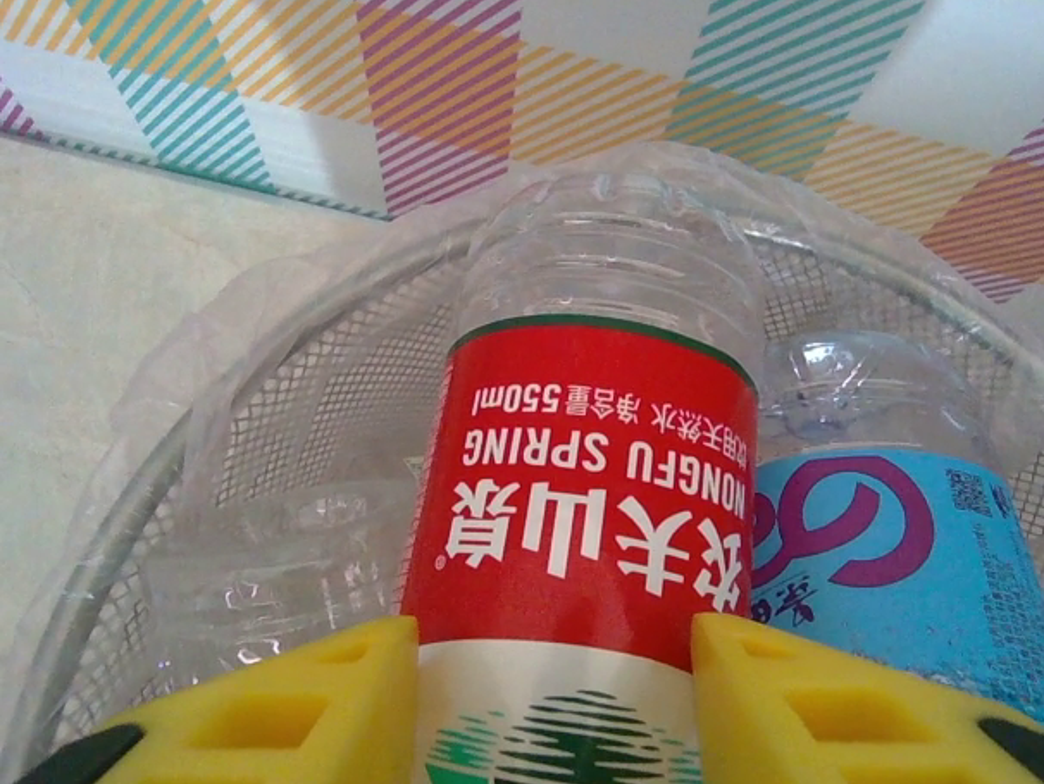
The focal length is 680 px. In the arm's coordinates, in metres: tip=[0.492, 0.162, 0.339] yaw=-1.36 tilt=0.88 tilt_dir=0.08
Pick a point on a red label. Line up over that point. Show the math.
Red label: at (593, 500)
Where the gripper would land: (554, 652)
Offset right in the image ≈ 0.004 m
Offset up in the image ≈ 0.020 m
Image right, in the arm's axes = (cos(yaw), sin(yaw)) = (cos(-1.36), sin(-1.36)) = (0.209, -0.978)
Image up, in the arm's axes = (-sin(yaw), cos(yaw)) = (0.978, 0.209)
Move = offset right · image right + offset up · image up = 0.004 · (0.209, -0.978) + 0.020 · (0.978, 0.209) = (0.020, 0.000) m
Target = tip + move = (0.492, 0.162) + (0.020, 0.000) = (0.512, 0.162) m
Length of the move = √(0.020² + 0.000²) = 0.02000 m
Lined up before moving (within 0.02 m)? 0.02000 ≥ 0.02, so no
